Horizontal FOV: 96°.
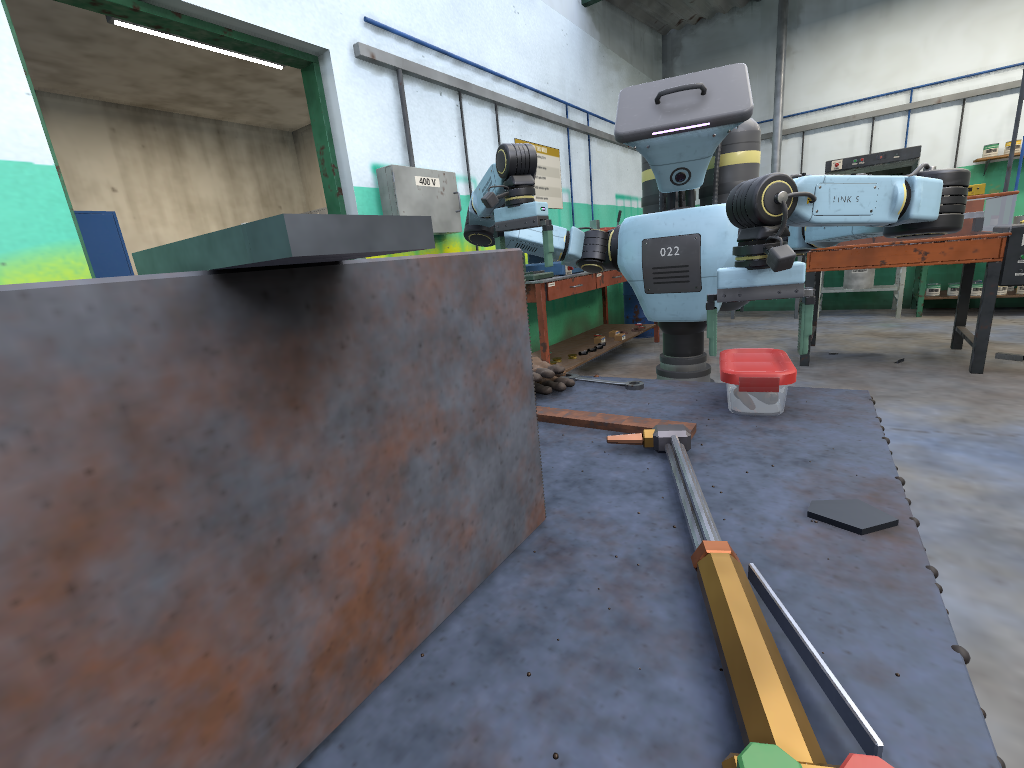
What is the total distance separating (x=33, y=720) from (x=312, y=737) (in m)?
0.135

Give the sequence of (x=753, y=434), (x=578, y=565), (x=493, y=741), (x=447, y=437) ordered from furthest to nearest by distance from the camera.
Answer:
(x=753, y=434)
(x=578, y=565)
(x=447, y=437)
(x=493, y=741)

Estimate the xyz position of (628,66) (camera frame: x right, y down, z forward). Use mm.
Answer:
(1319, -3595, 5229)

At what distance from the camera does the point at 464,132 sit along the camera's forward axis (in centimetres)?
311.6

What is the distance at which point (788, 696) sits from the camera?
0.232m

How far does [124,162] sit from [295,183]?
1863 mm

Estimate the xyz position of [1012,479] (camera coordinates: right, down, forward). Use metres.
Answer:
(1.925, 0.367, 1.776)

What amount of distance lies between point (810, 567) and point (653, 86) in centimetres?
110.5

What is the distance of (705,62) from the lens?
580.1cm

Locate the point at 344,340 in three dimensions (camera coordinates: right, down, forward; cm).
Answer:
(-9.3, -2.4, 25.6)

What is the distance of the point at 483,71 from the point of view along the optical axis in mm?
3258

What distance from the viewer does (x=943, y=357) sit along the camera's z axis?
3.377m

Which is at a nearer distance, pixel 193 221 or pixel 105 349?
pixel 105 349

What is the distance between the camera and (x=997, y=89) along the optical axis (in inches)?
176.03

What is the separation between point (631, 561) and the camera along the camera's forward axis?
15.30 inches

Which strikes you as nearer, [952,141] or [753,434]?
[753,434]

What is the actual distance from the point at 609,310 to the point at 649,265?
4.261m

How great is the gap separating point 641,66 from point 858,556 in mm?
6617

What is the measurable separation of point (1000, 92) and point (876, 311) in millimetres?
2238

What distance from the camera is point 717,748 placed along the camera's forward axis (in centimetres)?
24.0

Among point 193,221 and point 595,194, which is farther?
point 193,221

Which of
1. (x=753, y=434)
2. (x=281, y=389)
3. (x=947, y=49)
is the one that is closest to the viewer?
(x=281, y=389)

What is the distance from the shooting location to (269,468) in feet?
0.741
